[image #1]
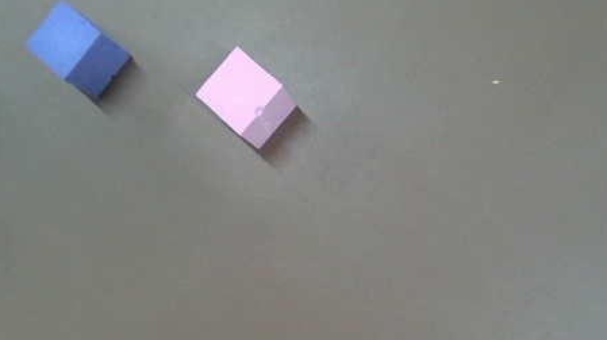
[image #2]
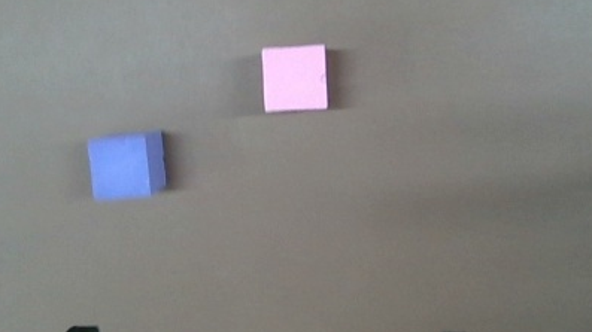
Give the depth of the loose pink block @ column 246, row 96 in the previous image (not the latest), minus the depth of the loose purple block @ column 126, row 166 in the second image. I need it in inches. -3.5 inches
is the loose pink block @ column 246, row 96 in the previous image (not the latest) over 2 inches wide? Yes
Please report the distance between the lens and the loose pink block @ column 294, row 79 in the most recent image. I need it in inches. ~21.5 inches
